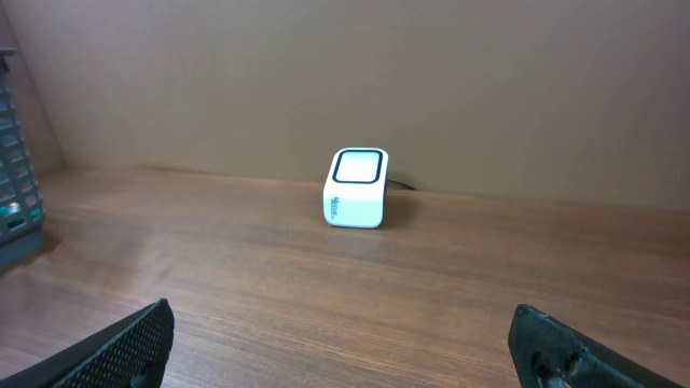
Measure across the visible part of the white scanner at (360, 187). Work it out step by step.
True size ≈ 9.0 cm
Endpoints: (325, 185), (385, 189)
Size in pixels = √((385 − 325)² + (189 − 185)²) = 60 px
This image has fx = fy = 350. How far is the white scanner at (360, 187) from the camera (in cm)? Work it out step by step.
Distance = focal length × true size / size in pixels = 350 × 9.0 / 60 = 52.5 cm
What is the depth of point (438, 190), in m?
0.630
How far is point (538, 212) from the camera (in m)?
0.537
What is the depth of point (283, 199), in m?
0.636
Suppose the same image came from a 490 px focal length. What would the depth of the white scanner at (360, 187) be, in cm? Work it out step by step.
Distance = focal length × true size / size in pixels = 490 × 9.0 / 60 = 73.5 cm
